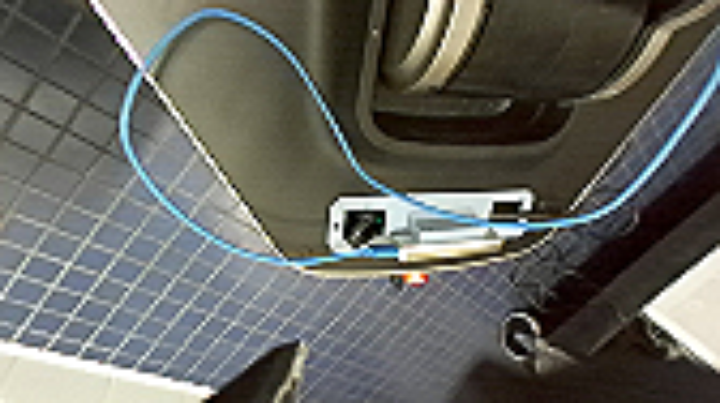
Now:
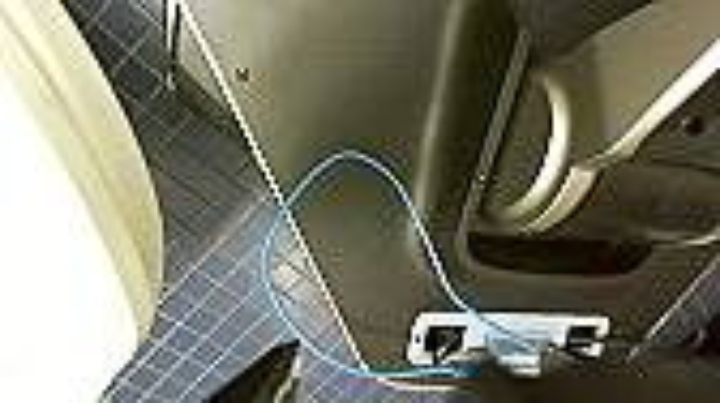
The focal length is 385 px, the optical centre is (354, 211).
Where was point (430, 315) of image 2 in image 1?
[347, 199]
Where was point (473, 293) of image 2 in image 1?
[390, 174]
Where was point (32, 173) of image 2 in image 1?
out of view
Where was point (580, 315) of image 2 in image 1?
[503, 190]
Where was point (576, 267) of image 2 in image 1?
[495, 138]
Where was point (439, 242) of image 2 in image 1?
[343, 117]
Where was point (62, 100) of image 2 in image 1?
out of view
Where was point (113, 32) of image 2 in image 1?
out of view
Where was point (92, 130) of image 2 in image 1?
out of view
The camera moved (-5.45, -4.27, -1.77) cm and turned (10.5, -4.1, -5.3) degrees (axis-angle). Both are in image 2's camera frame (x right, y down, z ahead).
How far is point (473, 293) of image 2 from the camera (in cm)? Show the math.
In image 1: (390, 174)
Lens distortion: small
With the camera's turn undone = (390, 174) rotated by (-10.5, 4.1, 5.3) degrees = (418, 249)
Disparity in x = 418 − 473 = -55 px
Pixels from centre = 418 − 354 = 64 px
Depth = (focal length × move right − pixels from centre × move ahead) / disparity = (385 × (-5.45) − 64 × (-1.77)) / (-55) = (-2098.25 − (-113.28)) / (-55) = -1984.97 / (-55) = 36.1 cm
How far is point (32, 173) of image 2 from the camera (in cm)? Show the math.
In image 1: out of view, so can't triangulate
Estimated depth ≈ 14.5 cm
